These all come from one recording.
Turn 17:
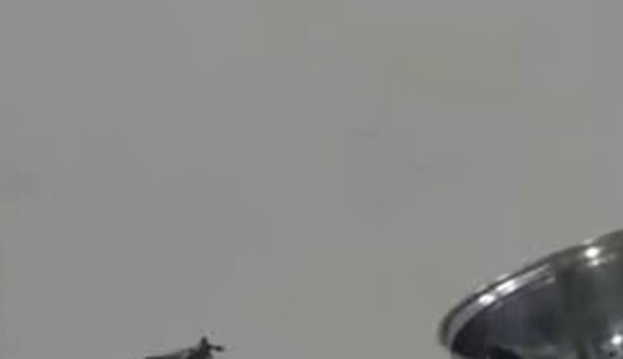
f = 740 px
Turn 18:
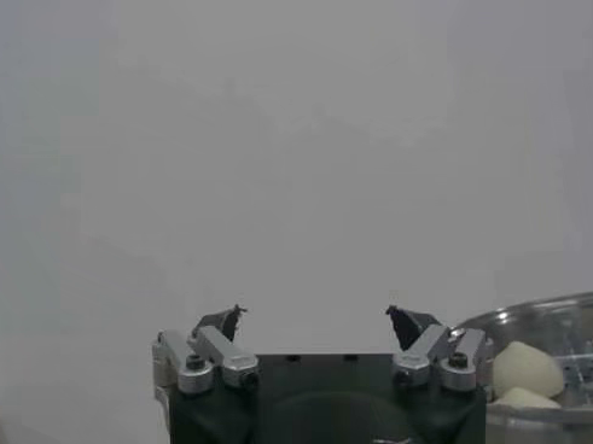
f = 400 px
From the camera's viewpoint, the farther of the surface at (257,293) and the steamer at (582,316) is the surface at (257,293).
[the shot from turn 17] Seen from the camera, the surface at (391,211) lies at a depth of 70 cm.
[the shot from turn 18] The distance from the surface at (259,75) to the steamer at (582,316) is 59 cm.
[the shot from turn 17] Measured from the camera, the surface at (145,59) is 66 cm away.
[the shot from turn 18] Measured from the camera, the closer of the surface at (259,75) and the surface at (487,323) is the surface at (487,323).
